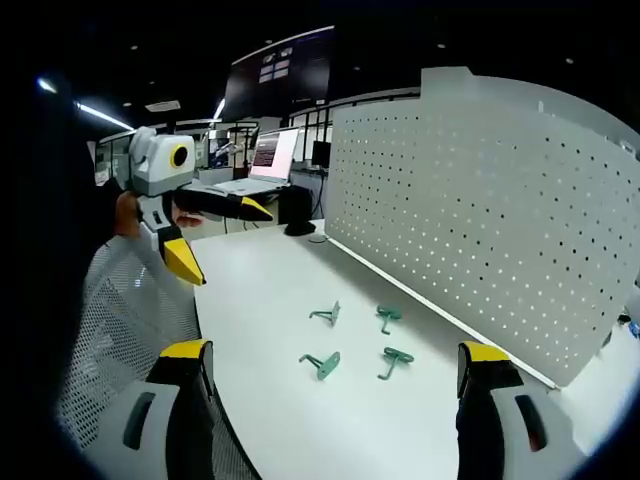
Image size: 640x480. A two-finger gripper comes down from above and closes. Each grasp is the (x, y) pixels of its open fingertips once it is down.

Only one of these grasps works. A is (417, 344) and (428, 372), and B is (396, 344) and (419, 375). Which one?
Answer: B

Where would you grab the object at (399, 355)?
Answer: [[394, 347], [401, 376]]

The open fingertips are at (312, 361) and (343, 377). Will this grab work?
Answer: Yes

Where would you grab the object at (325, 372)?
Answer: [[317, 362], [340, 375]]

